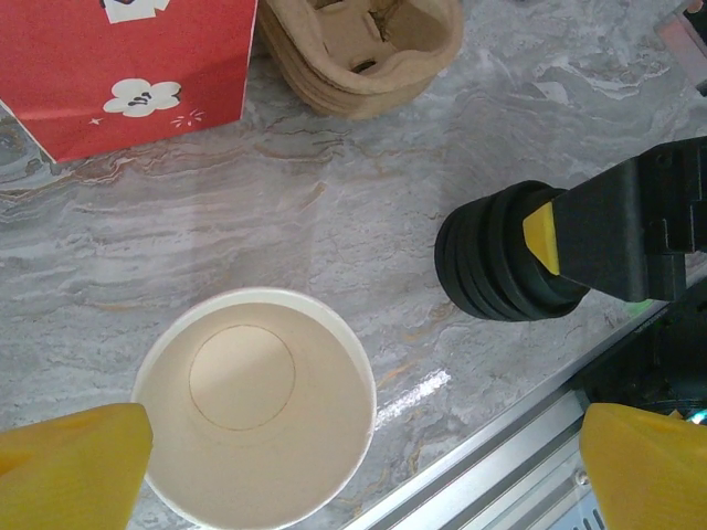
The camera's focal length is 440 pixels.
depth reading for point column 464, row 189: 32.8 centimetres
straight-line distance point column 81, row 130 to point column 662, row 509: 26.5 centimetres
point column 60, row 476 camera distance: 6.8 centimetres
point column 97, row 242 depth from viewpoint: 24.6 centimetres
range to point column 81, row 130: 21.8 centimetres
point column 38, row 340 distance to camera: 23.0 centimetres
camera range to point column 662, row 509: 6.9 centimetres
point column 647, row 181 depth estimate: 17.5 centimetres
